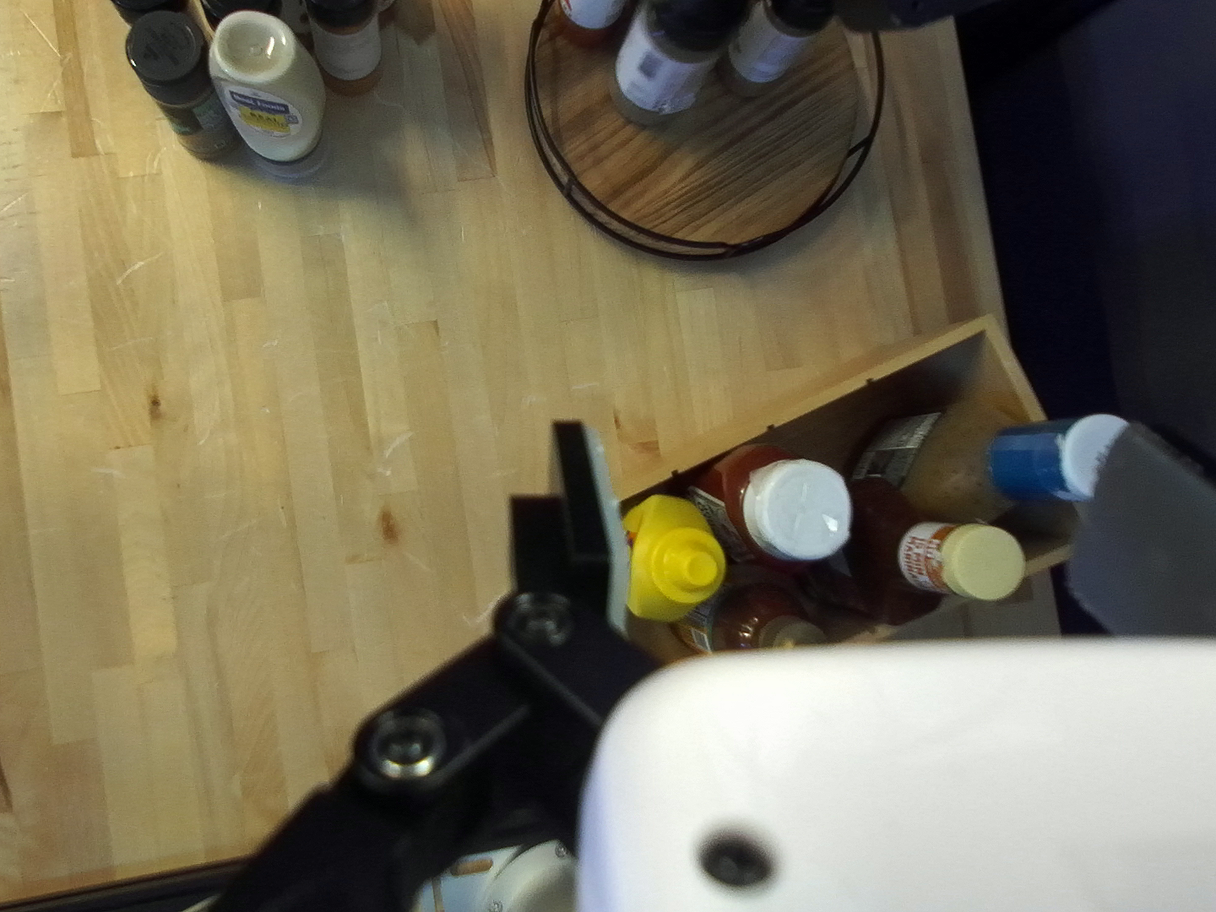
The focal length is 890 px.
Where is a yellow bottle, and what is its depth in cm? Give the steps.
Pixel: (675, 561)
Endpoints: (672, 496), (678, 619)
Size in pixels = √((678 - 672)² + (619 - 496)²) = 123 px
Actual size ≈ 6.7 cm
Depth = focal length × actual size / size in pixels = 890 × 6.7 / 123 = 48.5 cm
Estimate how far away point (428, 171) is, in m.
0.612
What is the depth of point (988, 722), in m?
0.081
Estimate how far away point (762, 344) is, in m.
0.625
